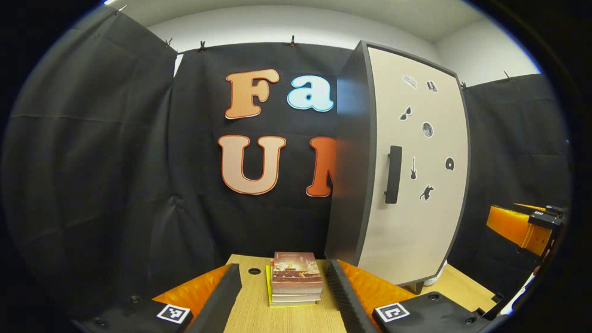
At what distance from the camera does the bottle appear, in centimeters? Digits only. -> Bottle not visible
What depth would a depth sensor at the camera report for the cabinet, in centimeters? Digits only. -> 43.6
